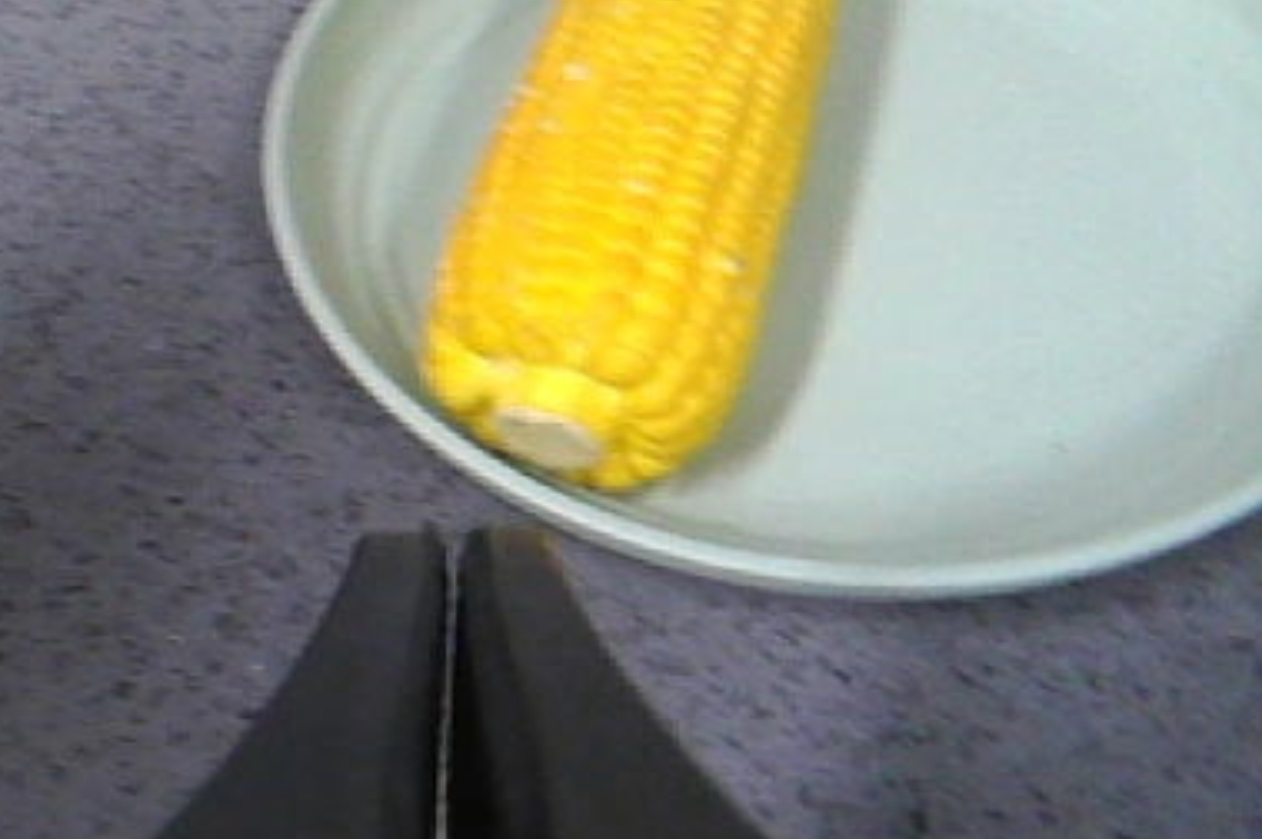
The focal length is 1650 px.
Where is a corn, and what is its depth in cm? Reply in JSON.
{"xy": [594, 324], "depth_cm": 24.4}
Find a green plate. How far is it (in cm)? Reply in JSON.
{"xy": [1117, 258], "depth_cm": 29.2}
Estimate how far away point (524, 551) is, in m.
0.110
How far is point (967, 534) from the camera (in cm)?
25.4
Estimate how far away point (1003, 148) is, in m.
0.311
